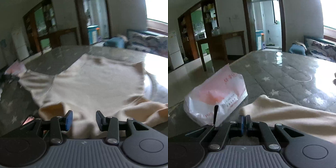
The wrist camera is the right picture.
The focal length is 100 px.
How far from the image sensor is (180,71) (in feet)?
8.299

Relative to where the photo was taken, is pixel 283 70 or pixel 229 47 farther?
pixel 229 47

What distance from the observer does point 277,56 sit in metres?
0.469

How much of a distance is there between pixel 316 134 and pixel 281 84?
16.3cm

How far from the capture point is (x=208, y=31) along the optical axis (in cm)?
251.5

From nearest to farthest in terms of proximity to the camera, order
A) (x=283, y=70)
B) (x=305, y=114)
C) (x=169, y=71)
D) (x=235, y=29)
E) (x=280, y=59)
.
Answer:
(x=305, y=114), (x=283, y=70), (x=280, y=59), (x=235, y=29), (x=169, y=71)

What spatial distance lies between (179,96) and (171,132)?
1.717 meters

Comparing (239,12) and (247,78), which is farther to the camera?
(239,12)

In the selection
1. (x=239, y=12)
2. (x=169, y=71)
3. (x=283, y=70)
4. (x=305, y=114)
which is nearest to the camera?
(x=305, y=114)

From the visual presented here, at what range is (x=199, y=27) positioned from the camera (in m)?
3.518

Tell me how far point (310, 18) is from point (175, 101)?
9.195ft

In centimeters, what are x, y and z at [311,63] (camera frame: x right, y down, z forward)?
(26.2, -9.4, 38.6)

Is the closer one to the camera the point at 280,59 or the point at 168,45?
the point at 280,59

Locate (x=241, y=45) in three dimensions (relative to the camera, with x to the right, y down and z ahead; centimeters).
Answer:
(-22.5, -91.8, 225.7)

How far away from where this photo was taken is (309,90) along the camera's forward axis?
0.747 ft

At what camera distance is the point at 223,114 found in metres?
0.143

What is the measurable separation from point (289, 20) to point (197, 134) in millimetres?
2086

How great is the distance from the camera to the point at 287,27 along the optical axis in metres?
1.644

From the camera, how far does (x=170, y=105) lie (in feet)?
4.120

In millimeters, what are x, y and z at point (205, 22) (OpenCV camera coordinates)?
(-1309, -1856, 2364)

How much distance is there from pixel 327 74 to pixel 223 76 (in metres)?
0.358

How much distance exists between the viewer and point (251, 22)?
1.984 m

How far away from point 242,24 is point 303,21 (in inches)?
50.87
